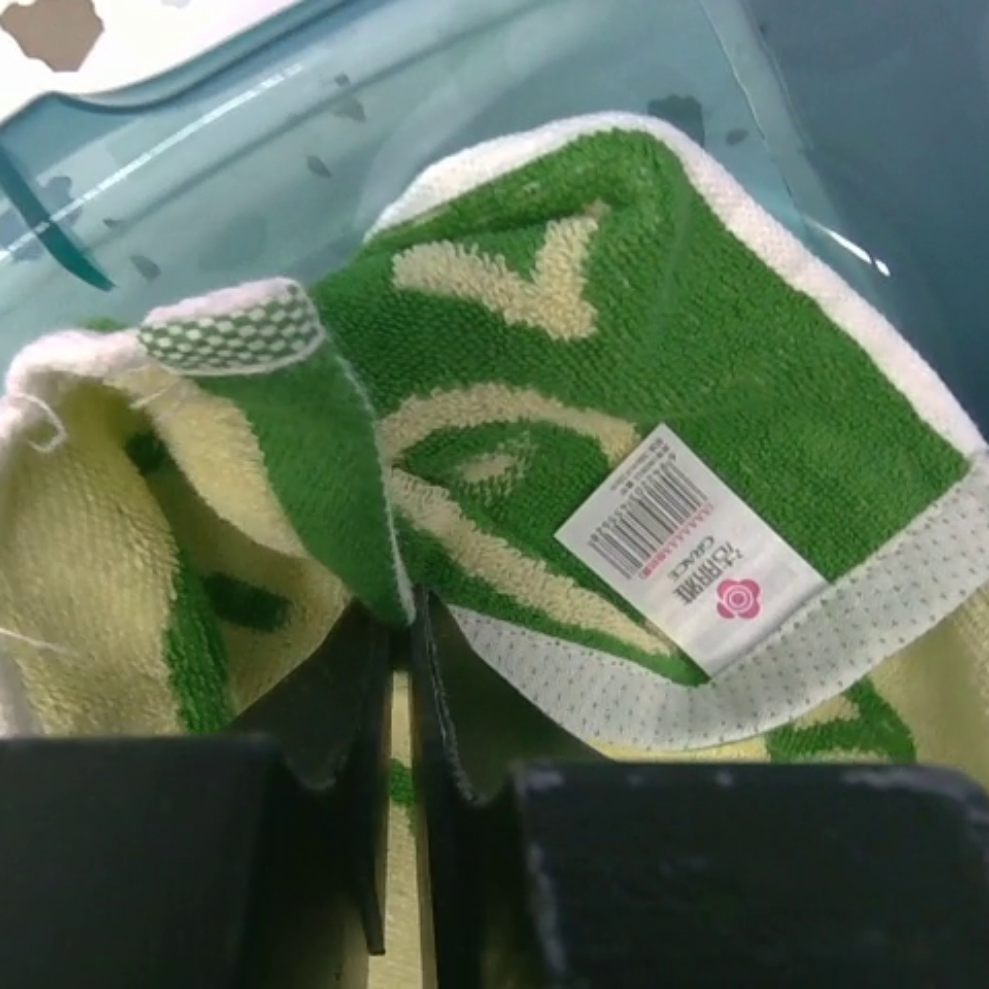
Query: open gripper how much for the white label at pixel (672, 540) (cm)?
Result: about 2.8 cm
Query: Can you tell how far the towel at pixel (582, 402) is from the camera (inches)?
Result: about 5.5 in
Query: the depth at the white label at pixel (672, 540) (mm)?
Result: about 152 mm
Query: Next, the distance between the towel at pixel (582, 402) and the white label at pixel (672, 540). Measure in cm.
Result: about 3.3 cm
